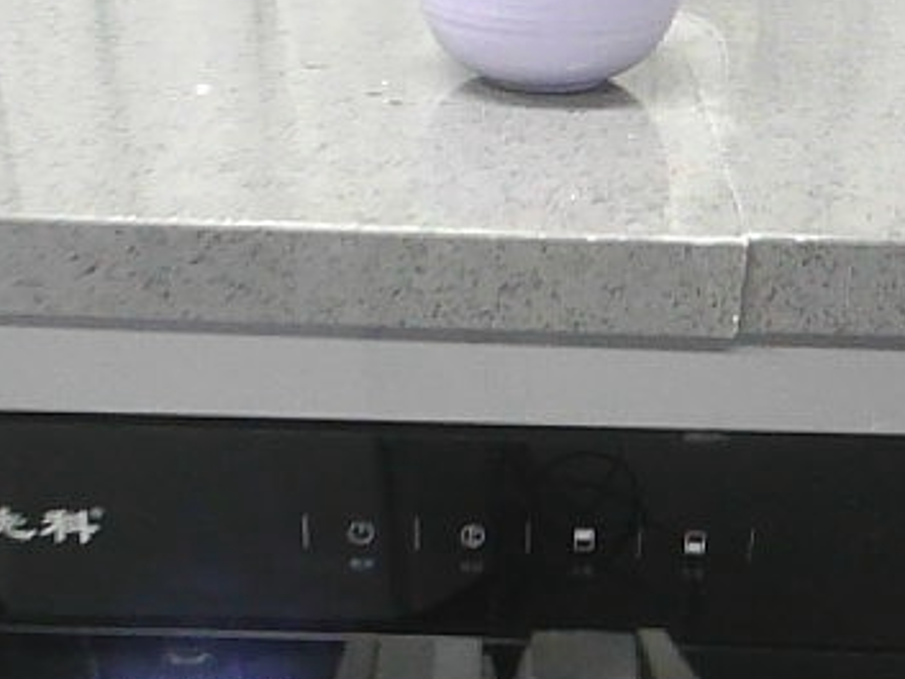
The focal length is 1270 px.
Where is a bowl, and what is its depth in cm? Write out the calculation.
Pixel: (542, 8)
Edge pixels: (424, 10), (675, 10)
Size in the image = 675 - 424 = 251 px
True size ≈ 11.4 cm
Distance = focal length * true size / size in the image = 1270 * 11.4 / 251 = 57.7 cm
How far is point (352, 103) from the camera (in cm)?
58.3
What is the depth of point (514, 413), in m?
0.509
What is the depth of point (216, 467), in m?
0.523
